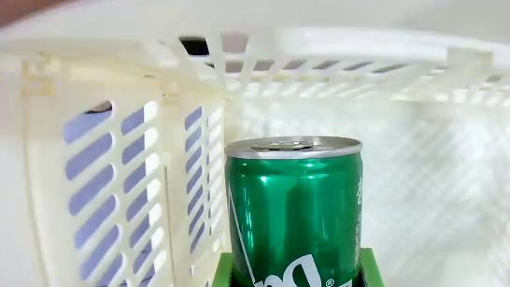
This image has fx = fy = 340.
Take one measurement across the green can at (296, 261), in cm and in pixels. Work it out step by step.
Actual size ≈ 4.5 cm
Edges: (234, 261), (357, 261)
Size in pixels = 357 − 234 = 123 px
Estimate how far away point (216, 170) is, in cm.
21.9
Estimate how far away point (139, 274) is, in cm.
12.7
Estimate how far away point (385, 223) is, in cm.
23.2
